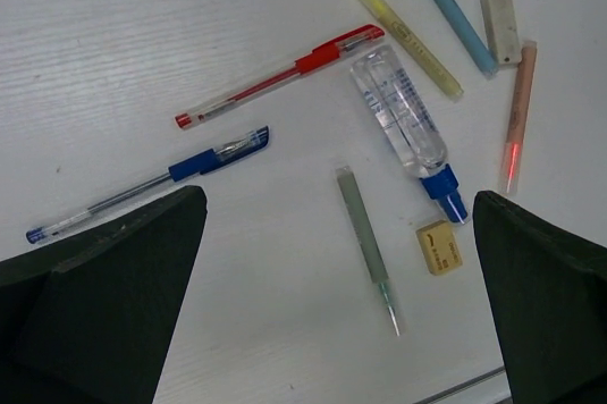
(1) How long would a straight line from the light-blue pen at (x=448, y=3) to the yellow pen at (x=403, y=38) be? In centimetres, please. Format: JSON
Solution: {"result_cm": 5}
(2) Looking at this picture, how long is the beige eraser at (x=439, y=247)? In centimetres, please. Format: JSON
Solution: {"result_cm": 3}
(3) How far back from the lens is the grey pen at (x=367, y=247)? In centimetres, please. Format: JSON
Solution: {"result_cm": 30}
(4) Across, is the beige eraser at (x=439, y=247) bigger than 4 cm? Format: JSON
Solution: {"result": false}
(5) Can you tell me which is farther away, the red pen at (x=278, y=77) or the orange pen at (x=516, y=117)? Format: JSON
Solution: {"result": "orange pen"}
